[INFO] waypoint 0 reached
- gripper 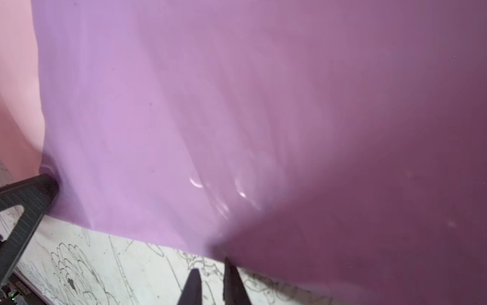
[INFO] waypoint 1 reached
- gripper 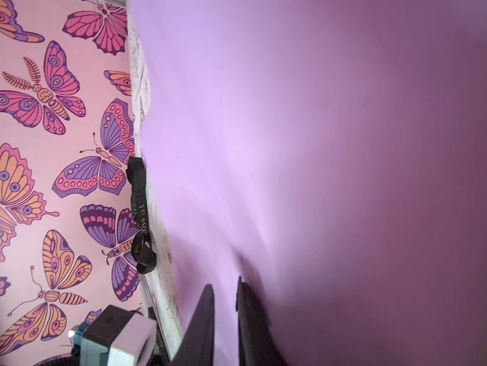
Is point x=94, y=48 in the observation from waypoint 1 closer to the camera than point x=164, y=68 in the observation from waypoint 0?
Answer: nope
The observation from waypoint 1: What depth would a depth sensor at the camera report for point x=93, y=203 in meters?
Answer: 0.56
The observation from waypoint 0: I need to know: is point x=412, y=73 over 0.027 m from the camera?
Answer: yep
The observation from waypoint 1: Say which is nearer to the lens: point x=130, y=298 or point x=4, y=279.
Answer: point x=4, y=279
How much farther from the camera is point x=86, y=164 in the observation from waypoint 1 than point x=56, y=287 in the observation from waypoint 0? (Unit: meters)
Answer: 0.28
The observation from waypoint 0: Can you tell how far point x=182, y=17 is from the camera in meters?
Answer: 0.06
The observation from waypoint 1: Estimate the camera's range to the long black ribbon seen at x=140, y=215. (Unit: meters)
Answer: 0.45
